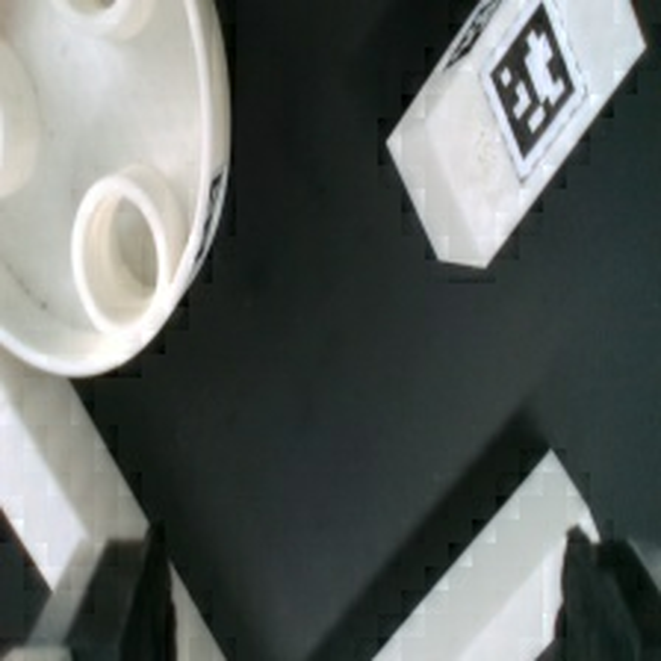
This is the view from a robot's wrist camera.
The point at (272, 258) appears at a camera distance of 191 mm.
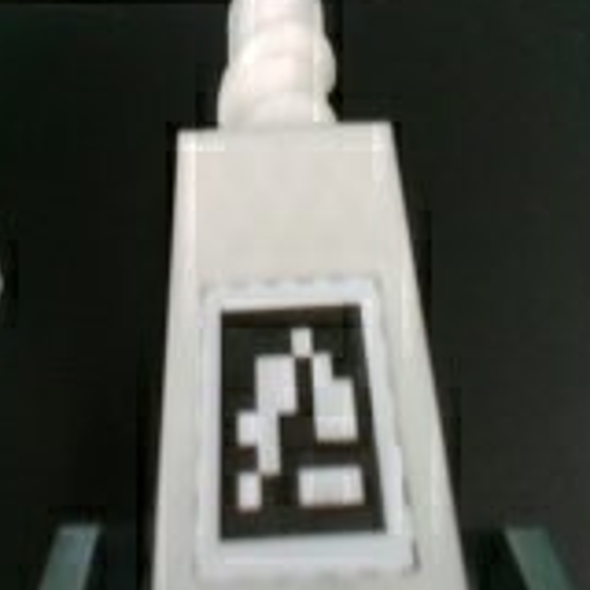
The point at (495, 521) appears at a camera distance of 111 mm.
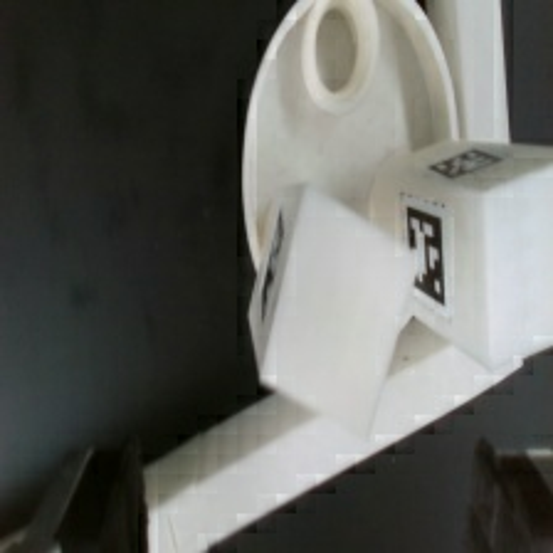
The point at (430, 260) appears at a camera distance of 158 mm.
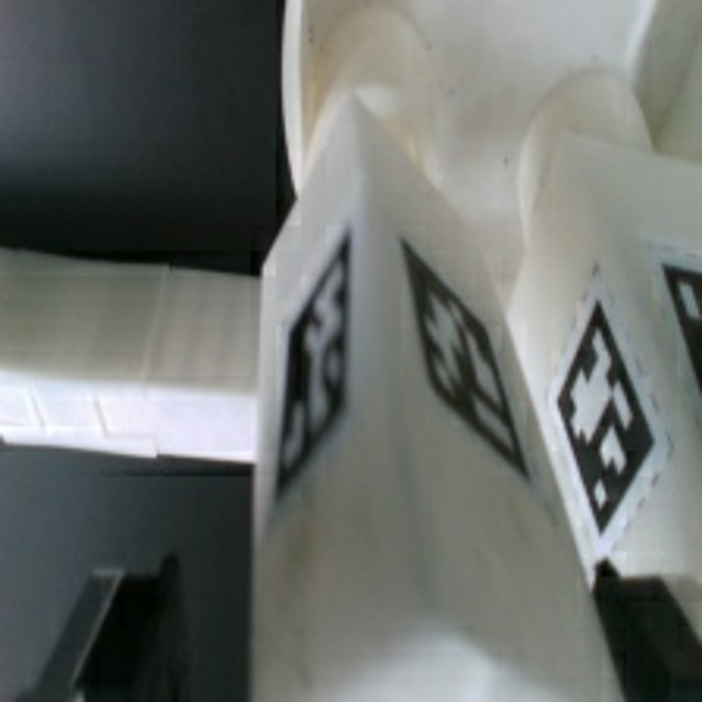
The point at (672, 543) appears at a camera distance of 89 mm.
